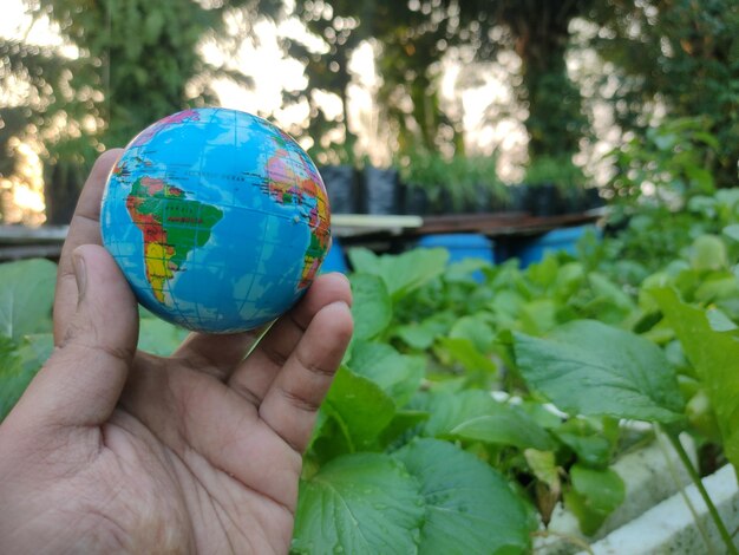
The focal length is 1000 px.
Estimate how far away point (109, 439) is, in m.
0.309
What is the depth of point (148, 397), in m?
0.330
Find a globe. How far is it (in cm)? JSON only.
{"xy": [216, 219], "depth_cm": 30.9}
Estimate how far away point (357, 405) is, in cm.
35.1
